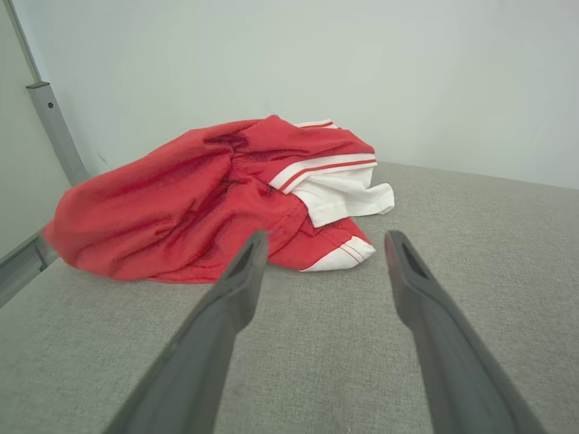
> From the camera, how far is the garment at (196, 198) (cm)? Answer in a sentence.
Seen from the camera, the garment at (196, 198) lies at a depth of 23.2 cm.
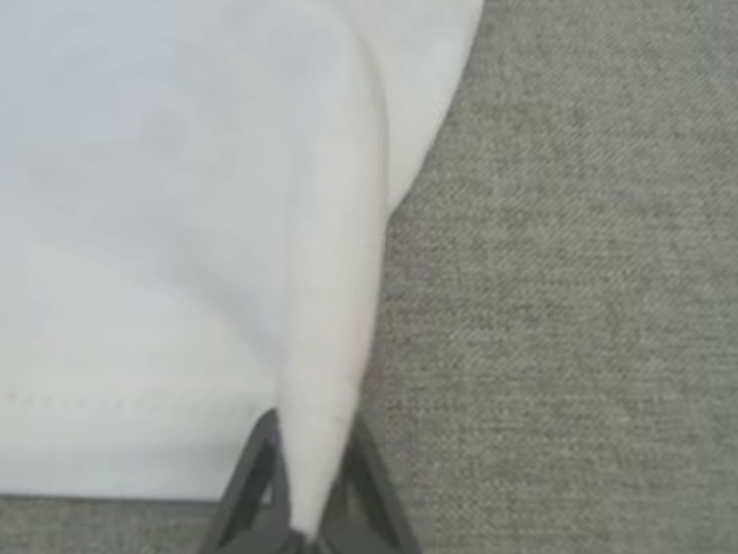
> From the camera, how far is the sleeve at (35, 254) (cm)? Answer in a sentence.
Seen from the camera, the sleeve at (35, 254) lies at a depth of 10.4 cm.
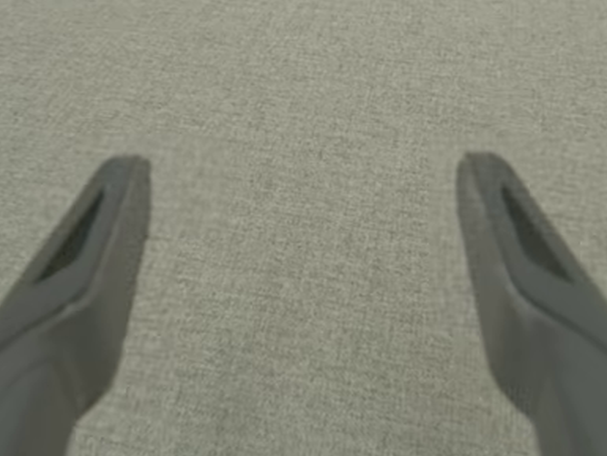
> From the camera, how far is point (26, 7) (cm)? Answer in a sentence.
Seen from the camera, point (26, 7) lies at a depth of 31.6 cm.
